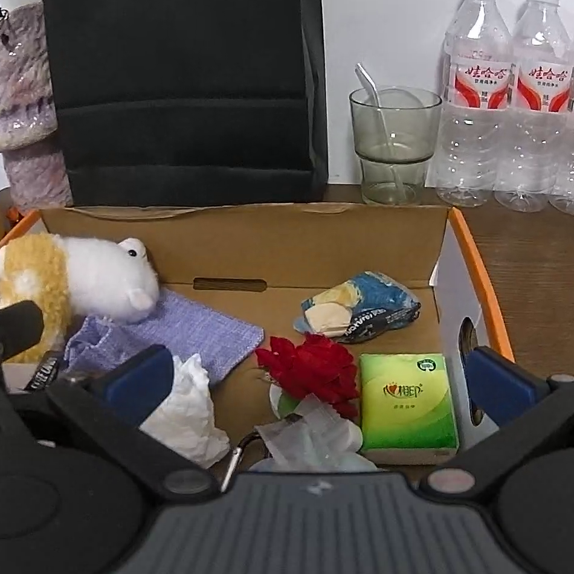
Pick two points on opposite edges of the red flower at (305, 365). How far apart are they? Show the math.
Physical size ≈ 5.4 cm
Edge pixels: (259, 348), (356, 385)
Size in pixels = √((356 - 259)² + (385 - 348)²) = 104 px
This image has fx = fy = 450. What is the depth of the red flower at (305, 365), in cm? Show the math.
Distance from the camera = focal length × physical size / size in pixels = 450 × 5.4 / 104 = 23.4 cm
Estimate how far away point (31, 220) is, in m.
0.309
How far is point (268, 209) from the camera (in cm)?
30.4
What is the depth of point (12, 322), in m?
0.137
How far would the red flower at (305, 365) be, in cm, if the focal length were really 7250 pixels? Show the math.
Distance from the camera = focal length × physical size / size in pixels = 7250 × 5.4 / 104 = 376.4 cm
